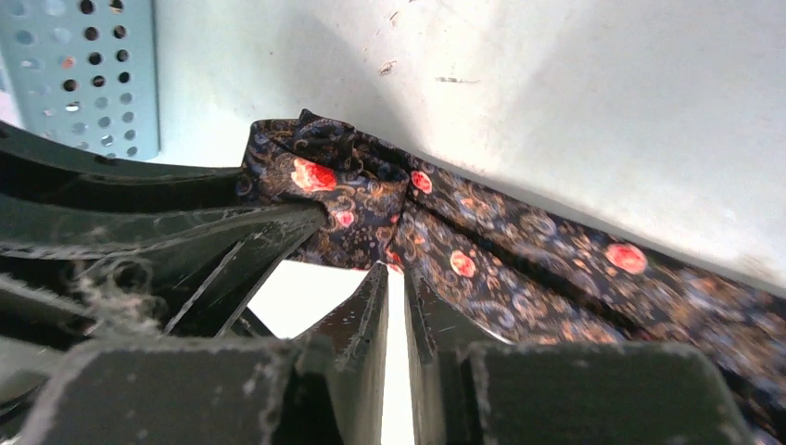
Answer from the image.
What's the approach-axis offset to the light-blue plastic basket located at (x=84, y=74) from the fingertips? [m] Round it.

0.14

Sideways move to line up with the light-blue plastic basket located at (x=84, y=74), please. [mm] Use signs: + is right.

-186

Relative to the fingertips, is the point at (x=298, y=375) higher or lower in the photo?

lower

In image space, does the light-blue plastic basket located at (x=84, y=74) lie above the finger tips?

yes

